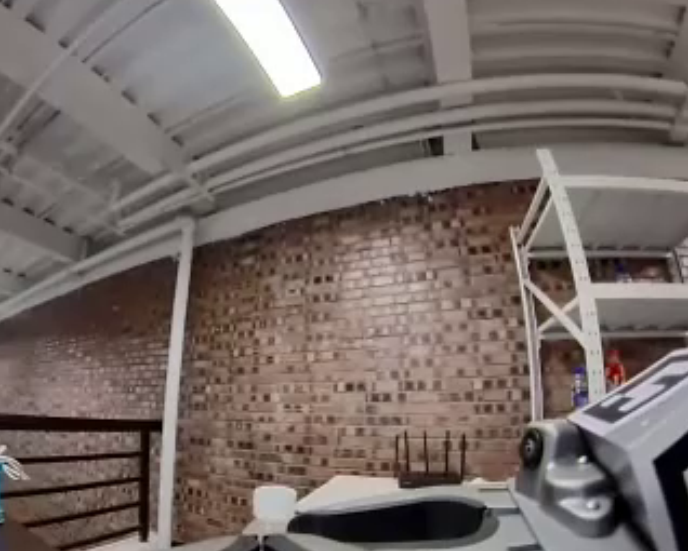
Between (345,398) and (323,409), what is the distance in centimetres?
13.2

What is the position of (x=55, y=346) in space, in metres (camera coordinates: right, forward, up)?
(-2.811, 2.364, -0.537)

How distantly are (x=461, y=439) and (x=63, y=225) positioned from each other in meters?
3.719

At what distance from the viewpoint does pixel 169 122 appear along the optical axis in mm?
1966

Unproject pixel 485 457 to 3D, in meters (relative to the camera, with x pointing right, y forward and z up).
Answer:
(0.725, 1.420, -0.805)

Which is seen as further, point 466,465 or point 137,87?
point 137,87

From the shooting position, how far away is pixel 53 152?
183.0 cm

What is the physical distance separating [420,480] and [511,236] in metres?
1.289

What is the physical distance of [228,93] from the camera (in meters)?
1.883

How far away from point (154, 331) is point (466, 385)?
2090mm

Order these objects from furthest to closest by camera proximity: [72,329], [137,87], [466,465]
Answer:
[72,329], [137,87], [466,465]

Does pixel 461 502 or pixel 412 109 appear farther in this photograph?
pixel 412 109

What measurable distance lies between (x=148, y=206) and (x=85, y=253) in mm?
1264

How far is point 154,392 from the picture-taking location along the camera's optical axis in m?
1.918

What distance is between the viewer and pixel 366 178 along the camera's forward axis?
7.213 feet

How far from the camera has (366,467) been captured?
4.910 ft

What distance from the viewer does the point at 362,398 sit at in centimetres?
166.1

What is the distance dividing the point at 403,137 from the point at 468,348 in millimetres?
1167

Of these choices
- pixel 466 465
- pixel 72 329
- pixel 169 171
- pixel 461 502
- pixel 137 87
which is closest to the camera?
pixel 461 502

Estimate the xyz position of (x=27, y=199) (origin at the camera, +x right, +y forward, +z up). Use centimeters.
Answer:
(-265.0, 210.8, 90.4)

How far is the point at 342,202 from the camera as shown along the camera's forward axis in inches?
85.48

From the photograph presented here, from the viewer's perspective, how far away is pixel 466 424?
1.507m

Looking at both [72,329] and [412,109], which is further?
[72,329]
